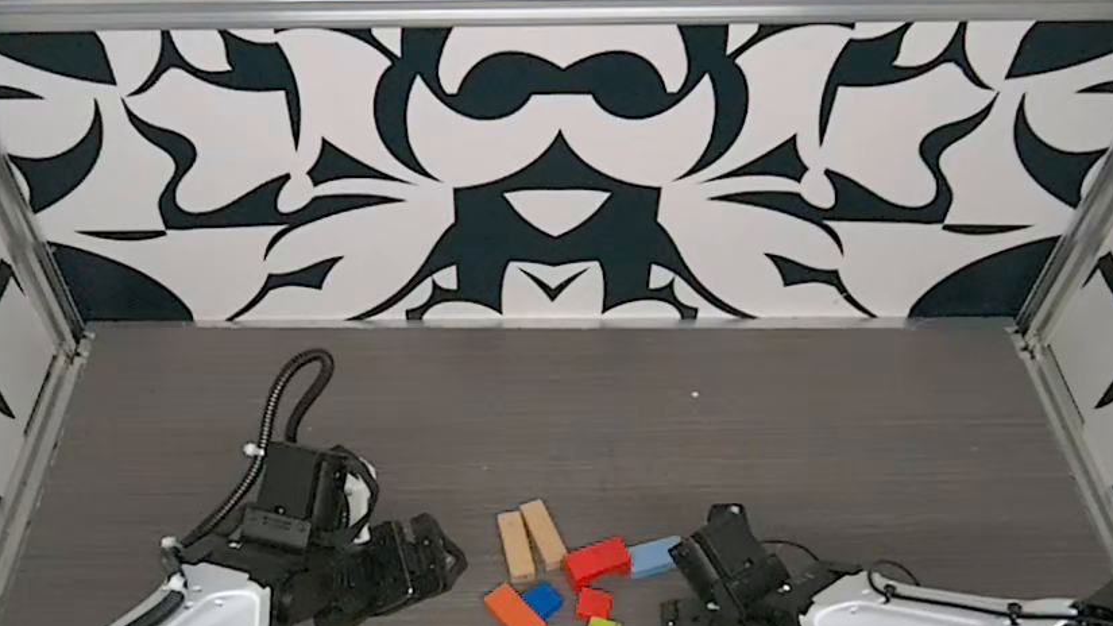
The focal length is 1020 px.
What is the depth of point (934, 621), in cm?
59.3
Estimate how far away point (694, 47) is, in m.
1.017
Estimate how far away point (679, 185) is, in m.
1.135
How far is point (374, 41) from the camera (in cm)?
100.1
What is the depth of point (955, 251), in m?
1.214
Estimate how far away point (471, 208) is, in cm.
115.3
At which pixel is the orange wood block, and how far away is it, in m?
(502, 601), 0.995 m
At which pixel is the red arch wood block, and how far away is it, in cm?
(601, 560), 99.9 cm
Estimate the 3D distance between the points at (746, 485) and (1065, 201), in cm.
48.9
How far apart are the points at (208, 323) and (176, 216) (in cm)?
16.1
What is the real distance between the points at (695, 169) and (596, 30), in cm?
20.4
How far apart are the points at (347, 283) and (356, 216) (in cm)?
10.6
